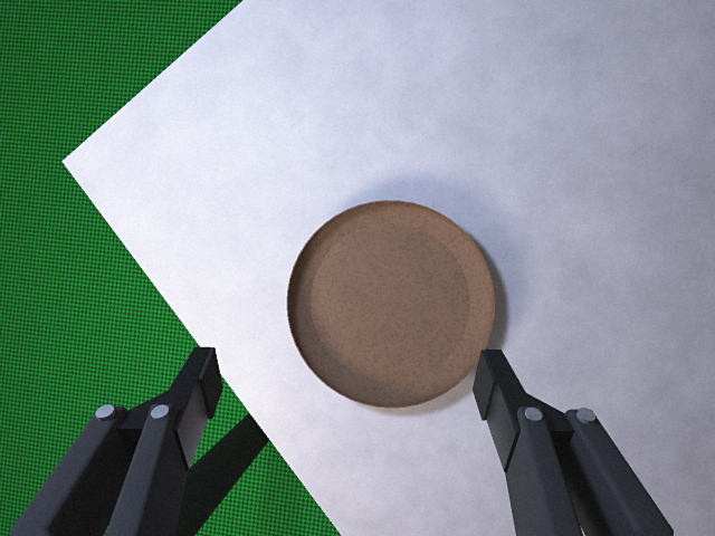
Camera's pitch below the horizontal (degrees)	84
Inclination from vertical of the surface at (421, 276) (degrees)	90
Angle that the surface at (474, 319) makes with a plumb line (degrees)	64
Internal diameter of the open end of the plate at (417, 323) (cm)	21.6
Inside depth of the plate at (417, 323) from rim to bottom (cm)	2.3
